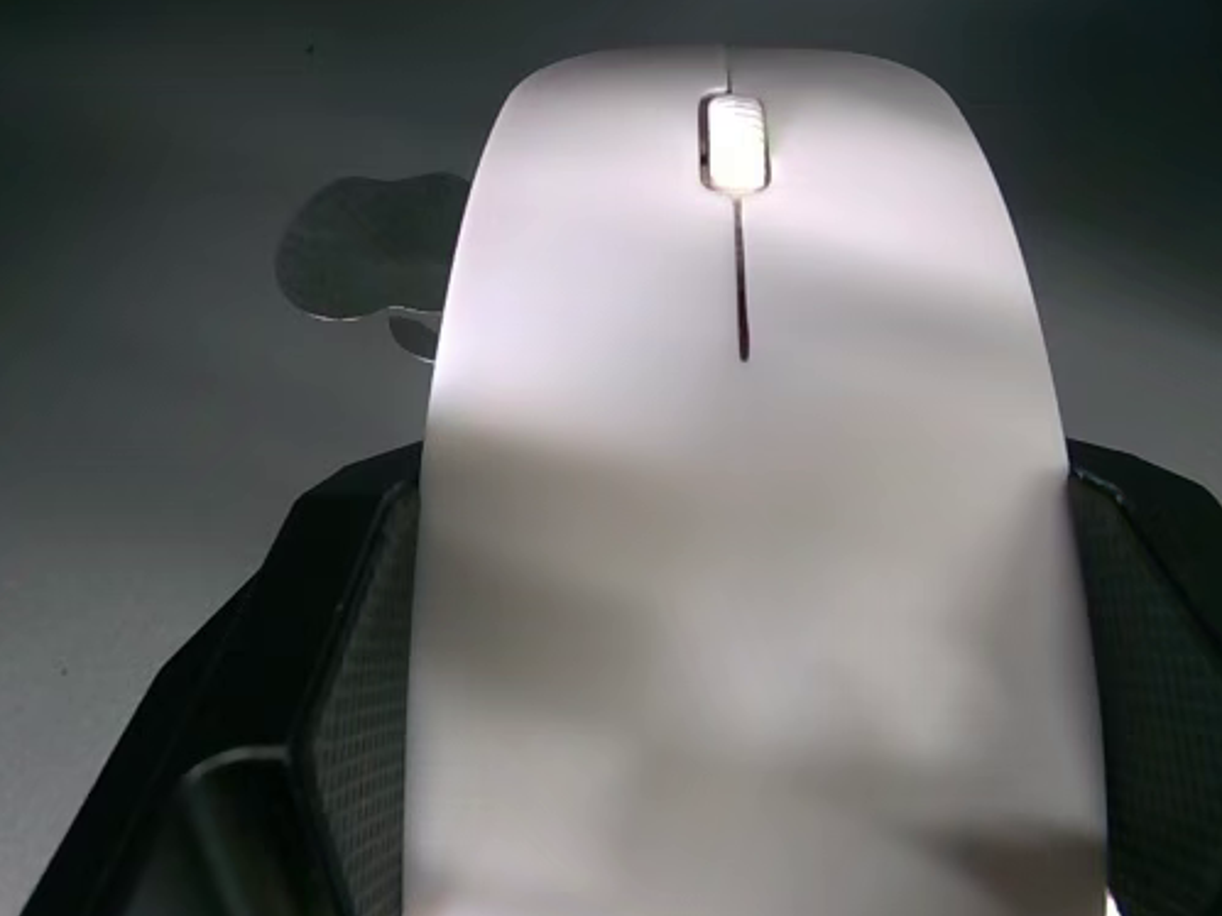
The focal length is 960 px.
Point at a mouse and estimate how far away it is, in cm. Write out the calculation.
Pixel: (750, 699)
Edges: (422, 508), (1066, 508)
Size in the image = 1066 - 422 = 644 px
Physical size ≈ 5.1 cm
Depth = focal length × physical size / size in the image = 960 × 5.1 / 644 = 7.6 cm
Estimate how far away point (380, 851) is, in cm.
6.5
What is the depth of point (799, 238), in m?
0.088
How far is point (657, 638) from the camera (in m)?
0.071
